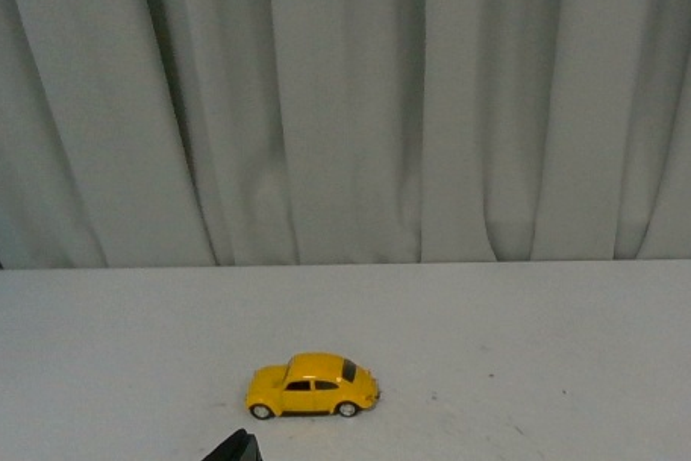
Physically, the toy @ x=322, y=382 is about 101 mm in length.
The toy @ x=322, y=382 is roughly 47 mm across.
The toy @ x=322, y=382 has a depth from the camera of 457 mm.
